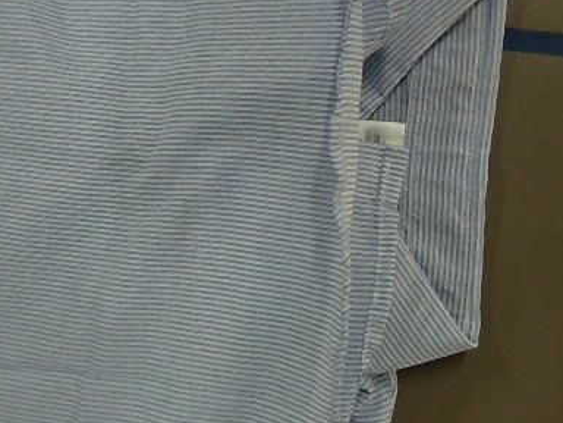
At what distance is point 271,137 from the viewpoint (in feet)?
1.01

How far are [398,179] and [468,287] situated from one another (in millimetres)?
56

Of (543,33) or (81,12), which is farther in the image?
(81,12)

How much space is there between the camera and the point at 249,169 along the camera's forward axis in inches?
12.15

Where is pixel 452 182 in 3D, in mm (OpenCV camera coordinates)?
(74, -12, 297)

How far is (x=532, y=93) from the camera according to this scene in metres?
0.29

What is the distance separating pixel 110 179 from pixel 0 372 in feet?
0.37

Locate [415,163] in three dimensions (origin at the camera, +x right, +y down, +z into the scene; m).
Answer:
(0.059, -0.021, 0.301)

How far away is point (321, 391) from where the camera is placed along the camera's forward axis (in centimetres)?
30.2

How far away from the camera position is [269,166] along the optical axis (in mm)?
307

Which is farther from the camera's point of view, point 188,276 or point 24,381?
point 24,381

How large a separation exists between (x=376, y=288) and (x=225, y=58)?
12.7 cm

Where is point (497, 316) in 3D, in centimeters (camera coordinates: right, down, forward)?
(9.3, 4.5, 29.4)

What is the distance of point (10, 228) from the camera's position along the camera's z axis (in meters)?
0.34

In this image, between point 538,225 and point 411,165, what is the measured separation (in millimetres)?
60

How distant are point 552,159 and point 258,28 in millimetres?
143

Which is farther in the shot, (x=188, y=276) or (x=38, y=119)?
(x=38, y=119)

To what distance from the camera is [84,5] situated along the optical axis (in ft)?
1.10

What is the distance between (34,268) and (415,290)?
0.606 feet

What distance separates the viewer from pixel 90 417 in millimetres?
320

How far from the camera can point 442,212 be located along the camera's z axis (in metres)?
0.30
